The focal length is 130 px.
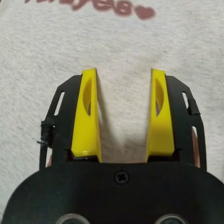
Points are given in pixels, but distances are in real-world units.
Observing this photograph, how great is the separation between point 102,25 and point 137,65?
0.289ft

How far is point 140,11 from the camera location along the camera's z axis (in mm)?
177

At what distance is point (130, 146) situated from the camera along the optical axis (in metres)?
0.161

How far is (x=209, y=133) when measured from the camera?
0.499ft

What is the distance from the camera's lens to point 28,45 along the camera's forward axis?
0.191 meters

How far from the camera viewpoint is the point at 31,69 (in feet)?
0.605

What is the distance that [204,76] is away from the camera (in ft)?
0.517

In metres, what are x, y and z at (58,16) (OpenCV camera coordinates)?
(-0.103, -0.164, 0.192)

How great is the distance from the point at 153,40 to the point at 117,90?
9.1 cm

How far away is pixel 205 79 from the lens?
157 mm

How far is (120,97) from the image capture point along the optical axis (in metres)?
0.167

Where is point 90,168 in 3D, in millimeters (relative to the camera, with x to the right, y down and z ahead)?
(-9, 25, 58)

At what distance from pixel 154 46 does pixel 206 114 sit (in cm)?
12.0
